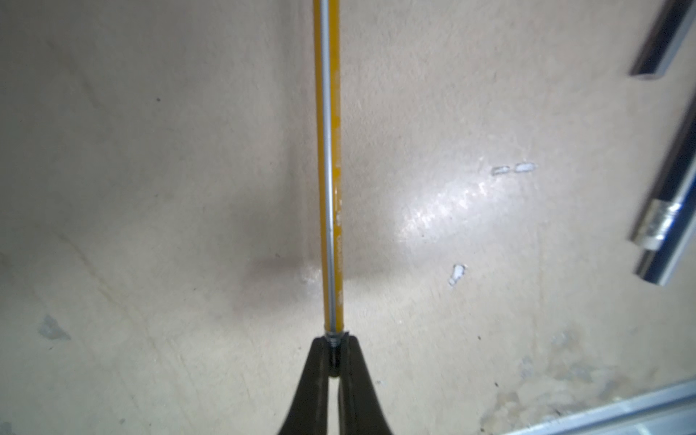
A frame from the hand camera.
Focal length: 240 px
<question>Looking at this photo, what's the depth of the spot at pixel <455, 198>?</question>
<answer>around 10.3cm</answer>
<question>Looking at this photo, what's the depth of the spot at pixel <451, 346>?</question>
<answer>around 12.6cm</answer>
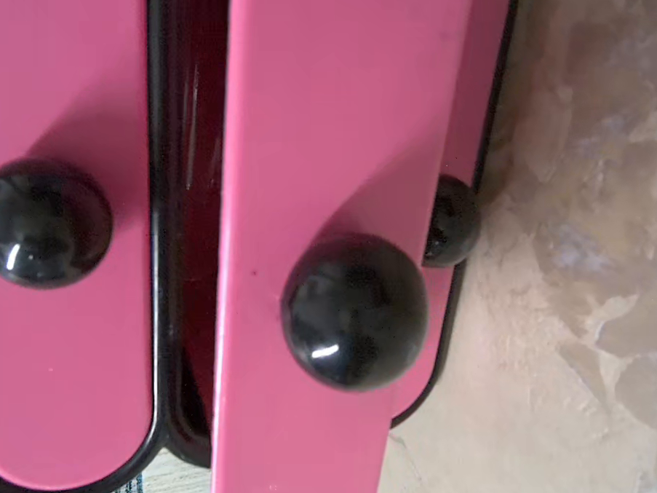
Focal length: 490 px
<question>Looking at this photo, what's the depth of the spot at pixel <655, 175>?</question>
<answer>around 13.8cm</answer>
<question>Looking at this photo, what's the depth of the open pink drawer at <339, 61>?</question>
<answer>around 10.0cm</answer>
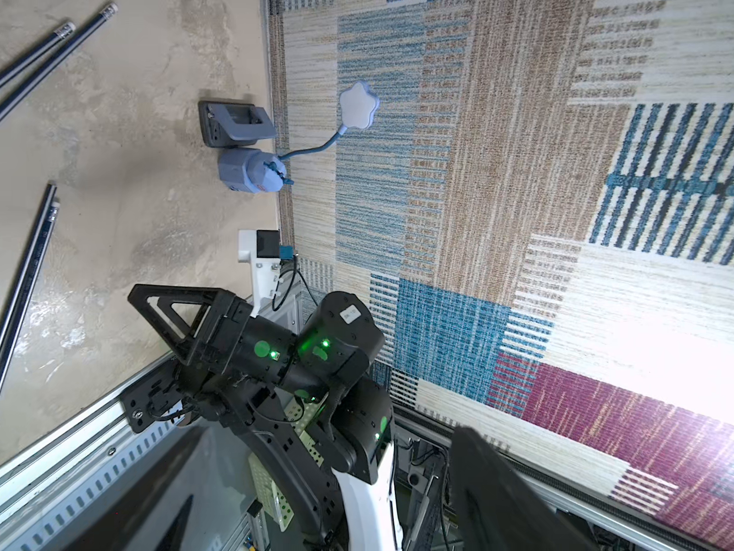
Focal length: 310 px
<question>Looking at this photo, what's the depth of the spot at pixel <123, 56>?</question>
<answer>around 30.6cm</answer>
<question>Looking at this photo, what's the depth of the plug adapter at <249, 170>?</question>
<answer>around 42.2cm</answer>
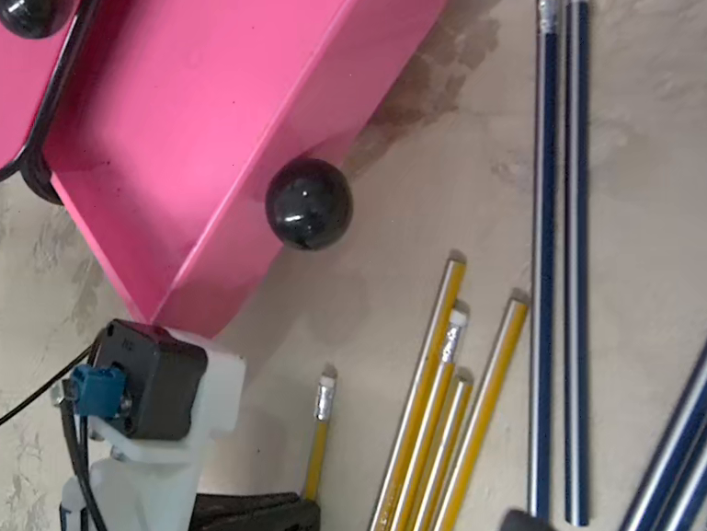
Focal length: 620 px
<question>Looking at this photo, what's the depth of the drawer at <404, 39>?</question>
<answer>around 22.3cm</answer>
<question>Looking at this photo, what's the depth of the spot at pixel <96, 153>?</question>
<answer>around 30.5cm</answer>
